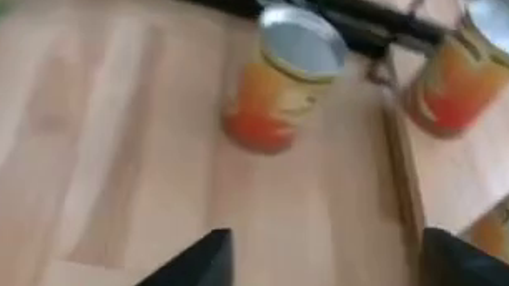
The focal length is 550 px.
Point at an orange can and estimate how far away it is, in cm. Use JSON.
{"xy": [481, 60], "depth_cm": 40.3}
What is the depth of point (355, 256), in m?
0.415
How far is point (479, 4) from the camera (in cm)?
41.8
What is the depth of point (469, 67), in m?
0.409
